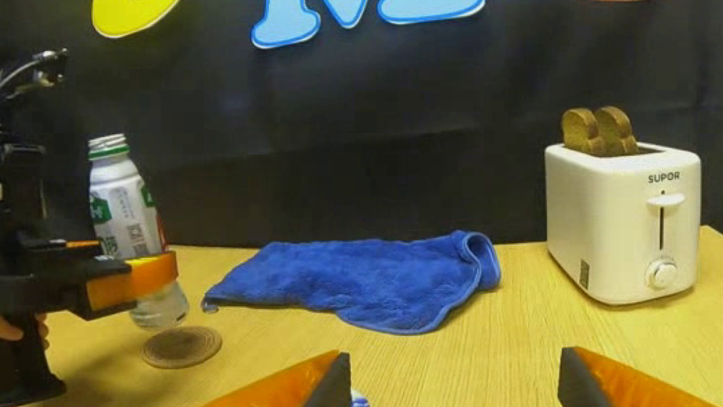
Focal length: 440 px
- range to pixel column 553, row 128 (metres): 0.586
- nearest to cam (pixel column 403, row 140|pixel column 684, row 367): pixel column 684, row 367
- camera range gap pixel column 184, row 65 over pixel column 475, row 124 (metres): 0.098
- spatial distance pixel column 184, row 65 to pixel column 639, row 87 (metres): 0.779
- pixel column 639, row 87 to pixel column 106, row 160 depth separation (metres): 0.224
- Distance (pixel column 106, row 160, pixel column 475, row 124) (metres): 0.497
